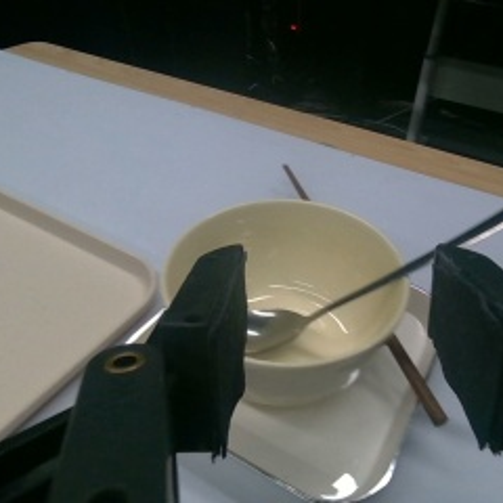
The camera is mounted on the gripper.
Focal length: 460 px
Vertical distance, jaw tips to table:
14.6 cm
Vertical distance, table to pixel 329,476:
0.0 cm
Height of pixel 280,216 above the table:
6.1 cm
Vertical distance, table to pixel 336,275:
3.6 cm
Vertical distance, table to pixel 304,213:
6.4 cm
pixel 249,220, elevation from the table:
6.1 cm
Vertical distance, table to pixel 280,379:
6.0 cm
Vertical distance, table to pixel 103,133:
0.0 cm
